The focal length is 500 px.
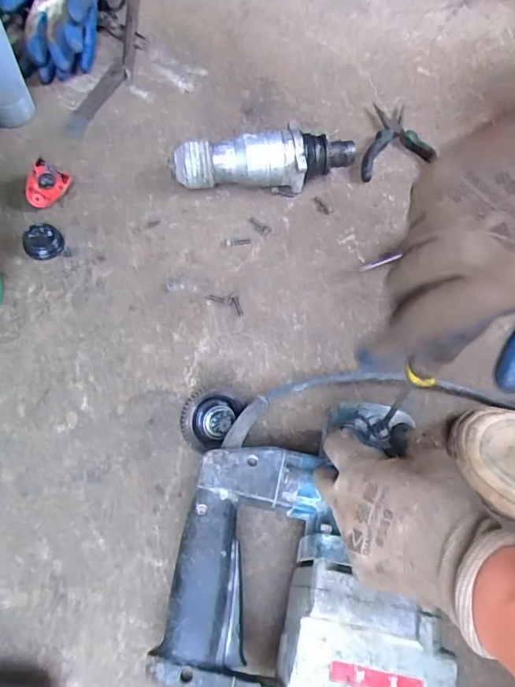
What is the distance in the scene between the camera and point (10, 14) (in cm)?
70.5

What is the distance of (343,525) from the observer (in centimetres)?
33.0

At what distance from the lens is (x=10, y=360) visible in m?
0.503

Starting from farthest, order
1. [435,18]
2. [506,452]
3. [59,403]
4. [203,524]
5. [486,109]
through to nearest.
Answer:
[435,18], [486,109], [59,403], [506,452], [203,524]

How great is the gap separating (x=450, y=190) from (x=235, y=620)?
0.327 metres

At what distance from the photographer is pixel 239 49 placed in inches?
29.55

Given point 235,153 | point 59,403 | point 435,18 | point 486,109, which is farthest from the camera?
point 435,18

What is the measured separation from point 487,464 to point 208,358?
0.280 meters

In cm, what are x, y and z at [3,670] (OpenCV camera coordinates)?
(-19.7, 25.3, 38.6)

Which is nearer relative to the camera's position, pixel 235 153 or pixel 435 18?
pixel 235 153

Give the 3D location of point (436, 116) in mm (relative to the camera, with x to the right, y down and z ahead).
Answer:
(255, -322, 710)

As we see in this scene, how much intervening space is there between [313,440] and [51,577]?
0.846 feet

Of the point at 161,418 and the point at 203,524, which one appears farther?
the point at 161,418

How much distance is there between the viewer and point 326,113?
70.5cm

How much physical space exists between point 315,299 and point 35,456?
0.326 metres

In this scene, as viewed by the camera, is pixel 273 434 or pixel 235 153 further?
pixel 235 153

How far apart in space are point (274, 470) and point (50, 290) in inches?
12.59

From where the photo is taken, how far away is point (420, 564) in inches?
11.89

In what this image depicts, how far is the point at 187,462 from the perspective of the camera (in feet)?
1.534

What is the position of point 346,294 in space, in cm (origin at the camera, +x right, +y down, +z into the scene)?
(10.1, -5.6, 57.0)

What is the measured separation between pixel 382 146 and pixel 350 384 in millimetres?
344

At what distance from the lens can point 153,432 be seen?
18.75 inches

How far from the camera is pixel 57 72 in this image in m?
0.694
